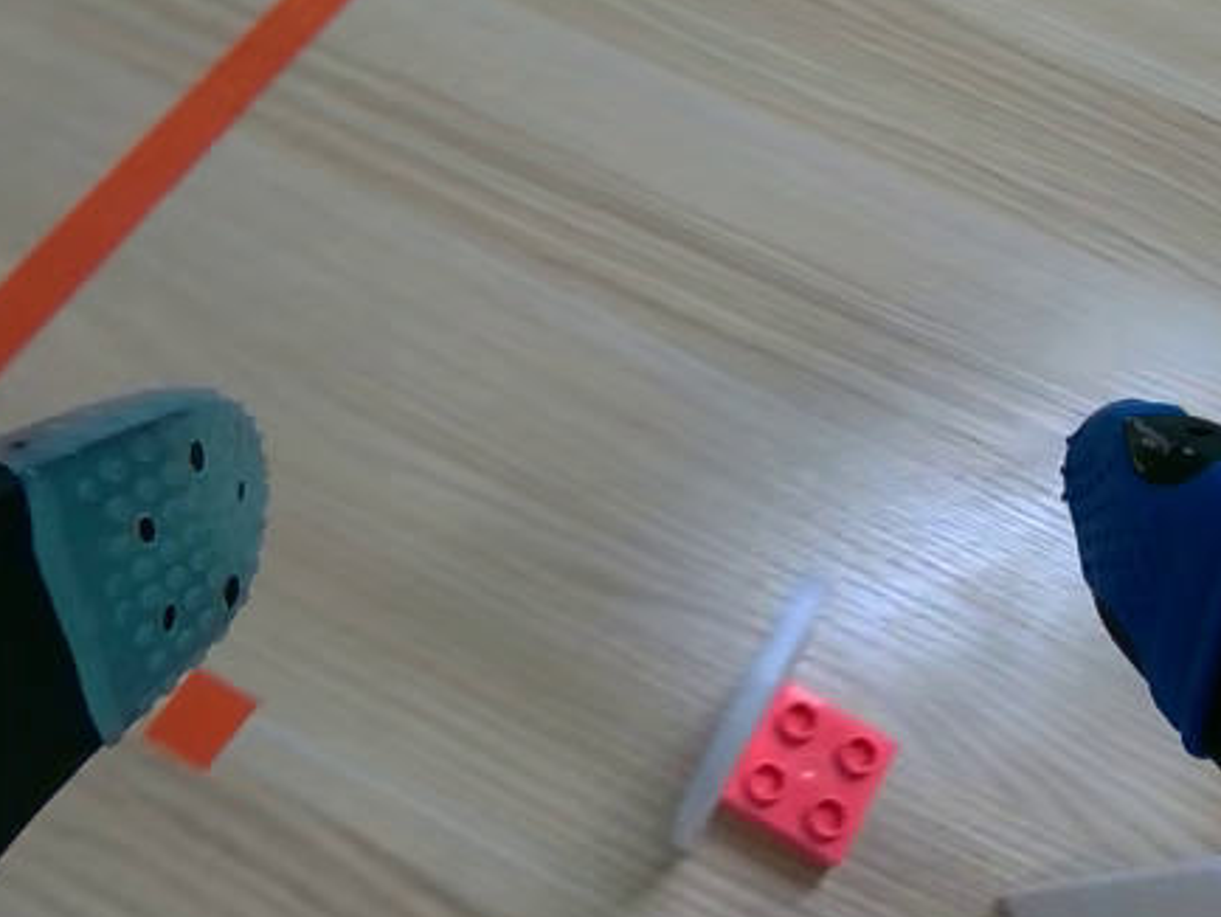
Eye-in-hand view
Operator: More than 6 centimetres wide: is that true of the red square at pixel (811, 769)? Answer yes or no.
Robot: no
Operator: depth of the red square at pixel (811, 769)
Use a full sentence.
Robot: Relative to the camera, the red square at pixel (811, 769) sits at a depth of 26.1 centimetres.
